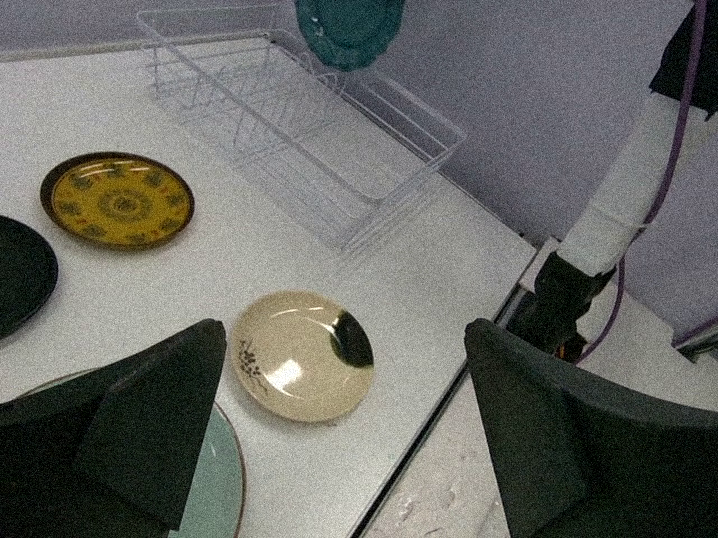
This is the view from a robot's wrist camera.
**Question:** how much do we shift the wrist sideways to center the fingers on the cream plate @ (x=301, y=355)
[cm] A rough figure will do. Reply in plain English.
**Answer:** My estimate is 6cm left.

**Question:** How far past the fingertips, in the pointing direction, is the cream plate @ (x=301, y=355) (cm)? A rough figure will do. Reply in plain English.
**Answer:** About 14cm, forward only.

